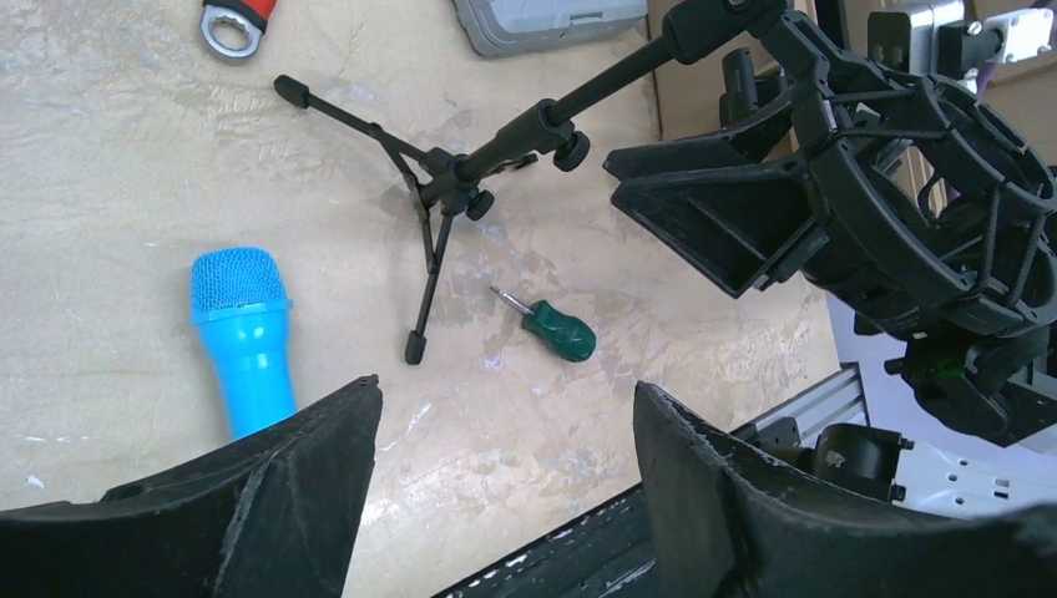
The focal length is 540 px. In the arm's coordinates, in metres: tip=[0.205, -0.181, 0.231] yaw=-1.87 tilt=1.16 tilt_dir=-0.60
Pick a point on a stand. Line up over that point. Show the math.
Stand: at (541, 131)
Where the gripper would land: (307, 408)
Error right in the picture: about 0.062 m
Error up in the picture: about 0.134 m
Picture right, in the arm's axes = (cos(yaw), sin(yaw)) = (cos(-1.87), sin(-1.87)) = (-0.295, -0.956)
Picture up, in the arm's axes = (-sin(yaw), cos(yaw)) = (0.956, -0.295)
Move = error right * picture right + error up * picture up = 0.062 * (-0.295, -0.956) + 0.134 * (0.956, -0.295) = (0.110, -0.099) m
New position = tip + move = (0.205, -0.181) + (0.110, -0.099) = (0.315, -0.280) m
Distance to move = sqrt(0.110^2 + (-0.099)^2) = 0.148 m
Already lined up (within 0.02 m)? 0.148 >= 0.02, so no
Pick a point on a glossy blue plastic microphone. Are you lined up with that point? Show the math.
Glossy blue plastic microphone: at (239, 302)
Where the gripper would land: (307, 408)
Error right in the picture: about -0.049 m
Error up in the picture: about 0.050 m
Picture right, in the arm's axes = (cos(yaw), sin(yaw)) = (cos(-1.87), sin(-1.87)) = (-0.295, -0.956)
Picture up, in the arm's axes = (-sin(yaw), cos(yaw)) = (0.956, -0.295)
Move = error right * picture right + error up * picture up = -0.049 * (-0.295, -0.956) + 0.050 * (0.956, -0.295) = (0.062, 0.032) m
New position = tip + move = (0.205, -0.181) + (0.062, 0.032) = (0.267, -0.149) m
Distance to move = sqrt(0.062^2 + 0.032^2) = 0.070 m
Lined up (within 0.02 m)? 0.070 >= 0.02, so no
